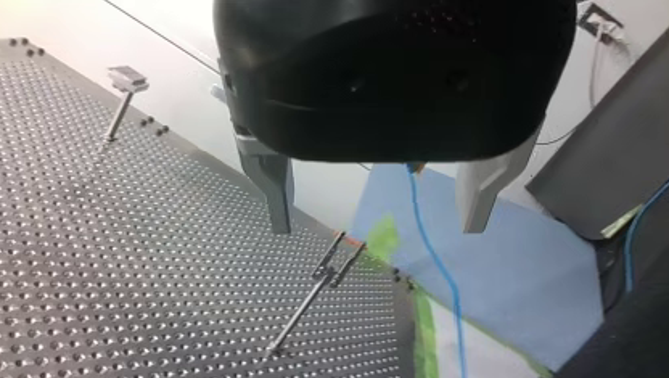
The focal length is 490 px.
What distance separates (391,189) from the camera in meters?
1.286

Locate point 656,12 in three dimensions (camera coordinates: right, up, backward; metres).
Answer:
(0.884, 0.485, -1.345)

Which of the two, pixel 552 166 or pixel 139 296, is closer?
pixel 139 296

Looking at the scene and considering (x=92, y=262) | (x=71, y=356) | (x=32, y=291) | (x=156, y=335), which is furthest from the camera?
(x=92, y=262)

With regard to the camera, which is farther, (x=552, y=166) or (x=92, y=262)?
(x=552, y=166)

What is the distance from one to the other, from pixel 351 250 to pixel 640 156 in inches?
34.93

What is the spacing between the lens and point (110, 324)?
0.448 meters

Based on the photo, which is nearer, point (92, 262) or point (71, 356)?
point (71, 356)

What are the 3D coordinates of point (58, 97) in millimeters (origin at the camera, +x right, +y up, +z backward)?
(-421, 140, -757)

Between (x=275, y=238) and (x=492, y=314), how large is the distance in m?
0.587

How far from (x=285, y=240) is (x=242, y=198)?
0.357 feet

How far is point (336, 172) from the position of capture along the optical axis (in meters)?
1.373

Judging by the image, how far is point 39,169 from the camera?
0.582 m

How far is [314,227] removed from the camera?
2.924ft

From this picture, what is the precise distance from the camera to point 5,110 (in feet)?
2.115

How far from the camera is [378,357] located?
65.2cm

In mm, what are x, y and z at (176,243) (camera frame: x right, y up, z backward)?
(-198, -68, -611)

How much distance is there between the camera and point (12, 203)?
509 millimetres

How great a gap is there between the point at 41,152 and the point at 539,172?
1342mm

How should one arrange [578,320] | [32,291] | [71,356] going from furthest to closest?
[578,320], [32,291], [71,356]

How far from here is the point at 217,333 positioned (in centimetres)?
51.7

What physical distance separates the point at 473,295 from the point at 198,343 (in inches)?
30.69

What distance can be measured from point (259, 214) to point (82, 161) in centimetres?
27.3
